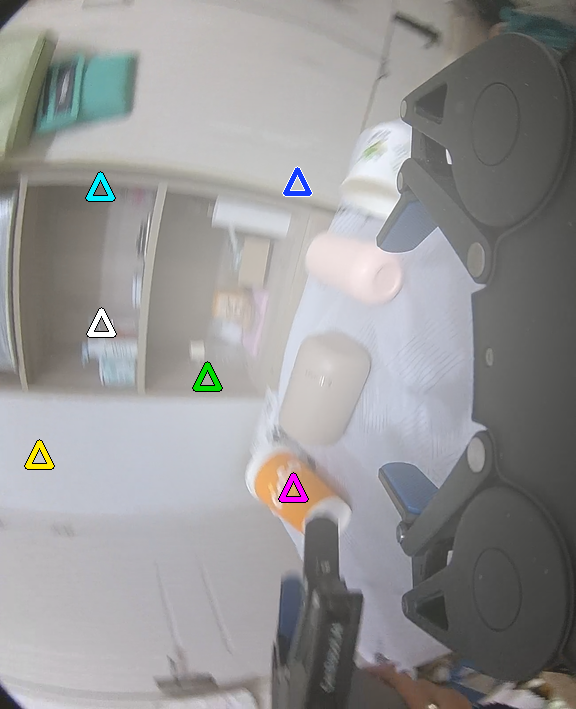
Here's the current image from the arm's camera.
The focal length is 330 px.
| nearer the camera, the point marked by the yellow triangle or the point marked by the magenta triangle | The point marked by the magenta triangle |
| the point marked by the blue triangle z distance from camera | 58.3 centimetres |
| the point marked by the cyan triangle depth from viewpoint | 64.9 centimetres |
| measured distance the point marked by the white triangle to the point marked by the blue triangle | 67.8 centimetres |
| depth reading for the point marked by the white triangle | 83.1 centimetres |
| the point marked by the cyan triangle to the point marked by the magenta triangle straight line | 83.9 centimetres |
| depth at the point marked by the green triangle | 85.6 centimetres |
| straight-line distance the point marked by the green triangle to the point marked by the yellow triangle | 89.6 centimetres |
